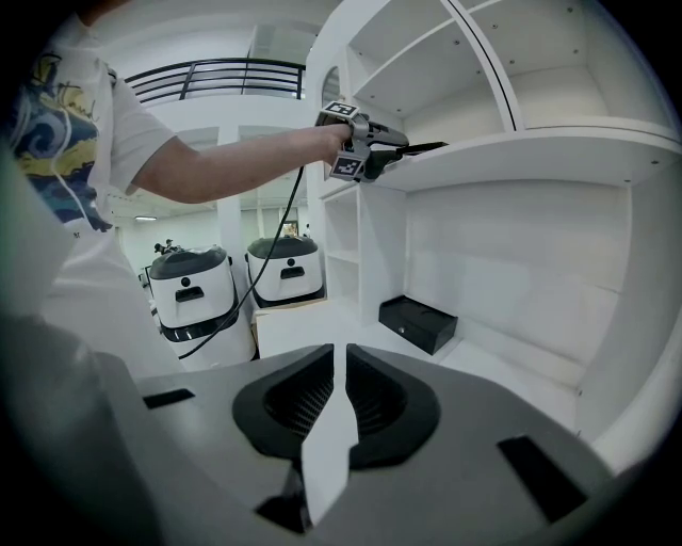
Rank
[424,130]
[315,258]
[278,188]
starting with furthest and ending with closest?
[278,188]
[315,258]
[424,130]

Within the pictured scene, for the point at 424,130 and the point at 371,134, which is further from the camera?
the point at 424,130

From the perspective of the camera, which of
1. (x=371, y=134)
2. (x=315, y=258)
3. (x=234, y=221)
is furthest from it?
(x=234, y=221)

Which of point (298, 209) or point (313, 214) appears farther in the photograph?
point (298, 209)

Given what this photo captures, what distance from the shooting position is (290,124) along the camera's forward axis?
1385mm

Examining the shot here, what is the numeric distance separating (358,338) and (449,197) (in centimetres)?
55.0

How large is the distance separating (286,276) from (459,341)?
98.5 centimetres

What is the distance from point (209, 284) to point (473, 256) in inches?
47.55

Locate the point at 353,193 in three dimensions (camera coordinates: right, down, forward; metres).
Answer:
(0.037, -0.260, 0.516)

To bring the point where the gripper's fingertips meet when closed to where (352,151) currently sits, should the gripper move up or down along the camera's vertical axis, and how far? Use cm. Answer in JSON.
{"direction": "up", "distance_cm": 25.9}

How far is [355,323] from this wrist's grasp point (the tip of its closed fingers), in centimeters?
51.8

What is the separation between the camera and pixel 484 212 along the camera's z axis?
1.162ft

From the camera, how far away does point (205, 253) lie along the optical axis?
2.575 feet

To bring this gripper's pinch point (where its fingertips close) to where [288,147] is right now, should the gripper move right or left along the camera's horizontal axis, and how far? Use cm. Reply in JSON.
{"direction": "left", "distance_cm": 8.4}

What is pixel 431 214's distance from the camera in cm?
50.9

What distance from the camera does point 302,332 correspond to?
0.556 metres

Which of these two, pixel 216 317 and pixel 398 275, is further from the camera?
pixel 216 317

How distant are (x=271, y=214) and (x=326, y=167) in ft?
14.044

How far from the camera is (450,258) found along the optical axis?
1.566 ft

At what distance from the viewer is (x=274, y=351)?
0.456m

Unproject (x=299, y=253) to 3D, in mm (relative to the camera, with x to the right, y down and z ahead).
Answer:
(-288, -115, 1073)

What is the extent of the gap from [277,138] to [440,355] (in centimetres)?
64.2

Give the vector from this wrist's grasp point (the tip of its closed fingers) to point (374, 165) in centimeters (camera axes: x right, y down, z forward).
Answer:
(7.6, -27.6, 20.0)

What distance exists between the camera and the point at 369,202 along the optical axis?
479mm

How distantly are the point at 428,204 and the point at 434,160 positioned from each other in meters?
0.278

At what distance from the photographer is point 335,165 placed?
0.865 ft

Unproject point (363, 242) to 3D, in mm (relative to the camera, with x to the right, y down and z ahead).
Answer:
(68, -87, 500)
